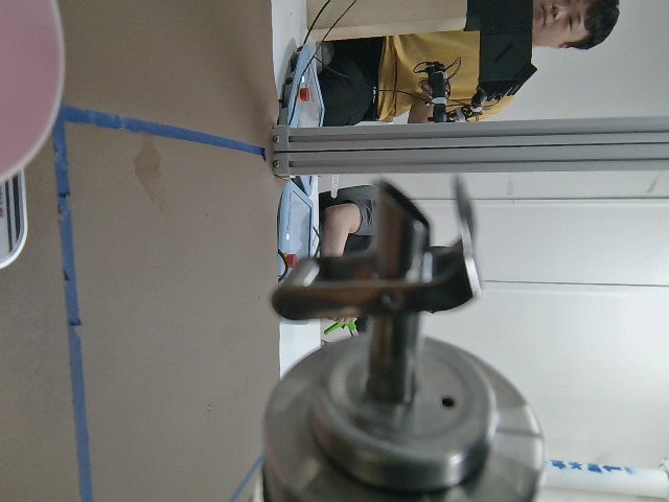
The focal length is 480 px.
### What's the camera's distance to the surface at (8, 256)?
9.0 in

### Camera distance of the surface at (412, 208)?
6.2 in

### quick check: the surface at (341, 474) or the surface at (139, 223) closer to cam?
The surface at (341, 474)

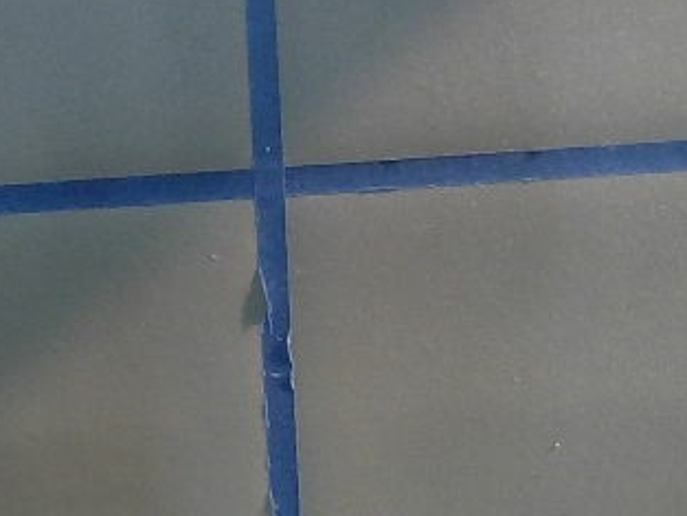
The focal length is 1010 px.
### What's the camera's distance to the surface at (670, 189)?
13.9 in

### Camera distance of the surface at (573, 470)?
13.7 in

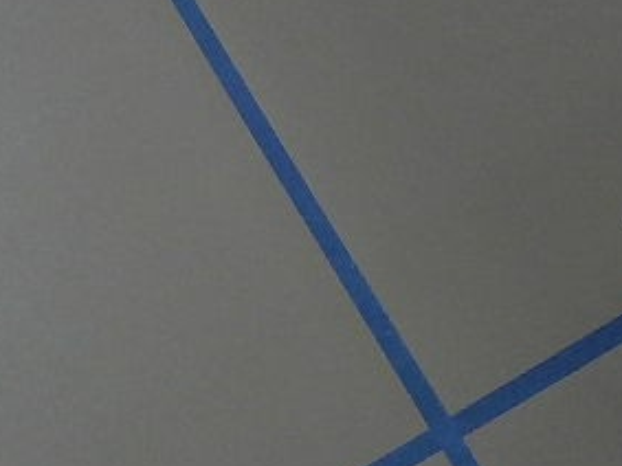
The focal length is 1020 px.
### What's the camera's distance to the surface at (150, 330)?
19.0 in

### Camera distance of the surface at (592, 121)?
17.3 in

